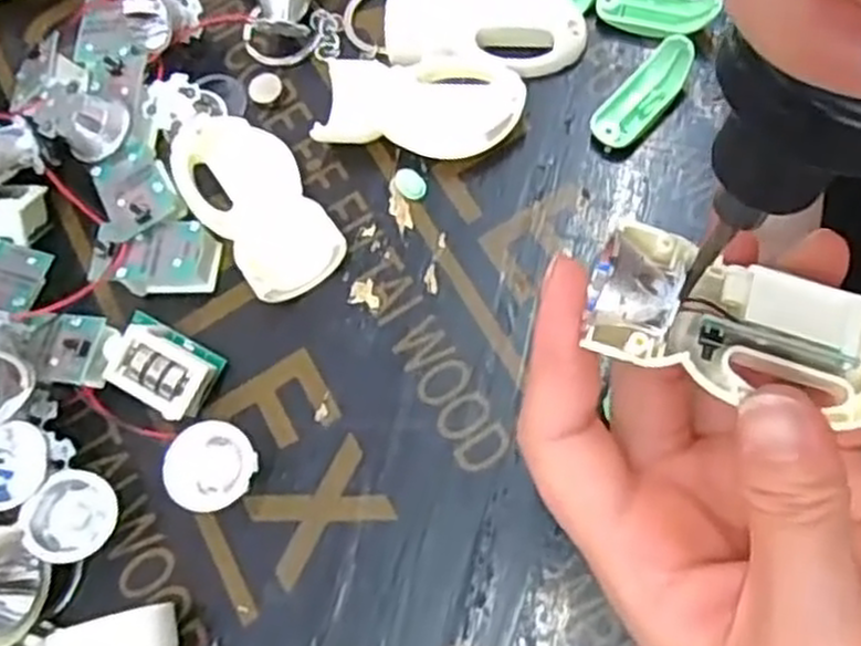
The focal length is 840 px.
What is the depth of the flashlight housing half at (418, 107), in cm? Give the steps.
Opposite edges: (314, 125), (518, 125)
True span ≈ 6.7 cm
Span in the image = 518 − 314 = 204 px
Distance = focal length × true span / span in the image = 840 × 6.7 / 204 = 27.6 cm
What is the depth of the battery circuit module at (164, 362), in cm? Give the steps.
Opposite edges: (109, 336), (208, 397)
True span ≈ 3.4 cm
Span in the image = √((208 − 109)² + (397 − 336)²) = 116 px
Distance = focal length × true span / span in the image = 840 × 3.4 / 116 = 24.6 cm
